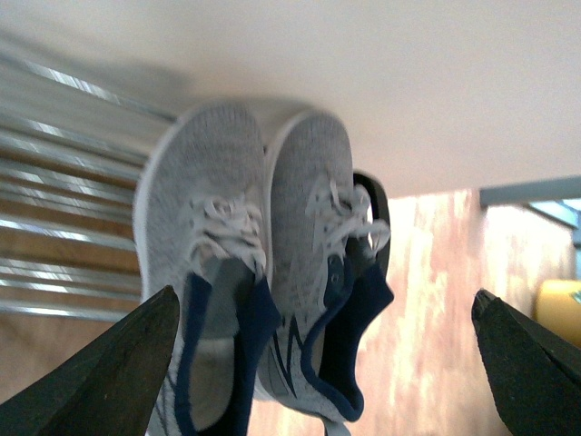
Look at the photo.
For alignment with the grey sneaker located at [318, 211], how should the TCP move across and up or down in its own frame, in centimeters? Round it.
Right by 1 centimeter; down by 6 centimeters.
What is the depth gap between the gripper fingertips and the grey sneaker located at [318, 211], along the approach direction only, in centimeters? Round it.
17 centimeters.
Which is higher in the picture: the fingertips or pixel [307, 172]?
In the picture, pixel [307, 172] appears higher than the fingertips.
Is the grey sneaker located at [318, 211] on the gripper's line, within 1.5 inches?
No.
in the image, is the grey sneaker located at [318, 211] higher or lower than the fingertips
In the image, the grey sneaker located at [318, 211] appears higher than the fingertips.
